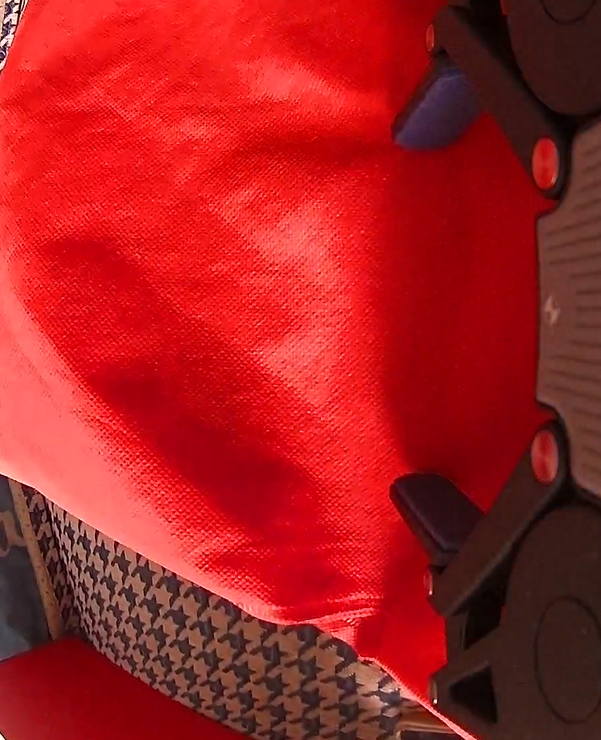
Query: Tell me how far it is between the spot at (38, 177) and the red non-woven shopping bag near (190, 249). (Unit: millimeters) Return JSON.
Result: {"estimate_mm": 71}
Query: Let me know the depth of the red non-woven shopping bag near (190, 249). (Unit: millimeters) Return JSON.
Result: {"estimate_mm": 178}
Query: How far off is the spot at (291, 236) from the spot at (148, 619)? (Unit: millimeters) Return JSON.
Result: {"estimate_mm": 253}
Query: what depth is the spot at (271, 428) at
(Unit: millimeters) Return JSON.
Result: {"estimate_mm": 174}
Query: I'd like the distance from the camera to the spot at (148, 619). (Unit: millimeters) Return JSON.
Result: {"estimate_mm": 282}
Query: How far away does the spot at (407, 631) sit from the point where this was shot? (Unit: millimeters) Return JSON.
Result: {"estimate_mm": 155}
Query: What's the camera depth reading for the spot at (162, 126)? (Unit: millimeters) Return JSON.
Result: {"estimate_mm": 177}
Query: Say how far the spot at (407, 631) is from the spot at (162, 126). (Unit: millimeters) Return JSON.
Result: {"estimate_mm": 211}
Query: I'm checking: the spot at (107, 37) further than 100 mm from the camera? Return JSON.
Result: {"estimate": true}
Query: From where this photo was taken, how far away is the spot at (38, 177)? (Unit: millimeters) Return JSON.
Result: {"estimate_mm": 169}
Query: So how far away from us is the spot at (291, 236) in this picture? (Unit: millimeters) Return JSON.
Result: {"estimate_mm": 169}
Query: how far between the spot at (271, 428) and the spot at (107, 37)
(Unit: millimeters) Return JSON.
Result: {"estimate_mm": 185}
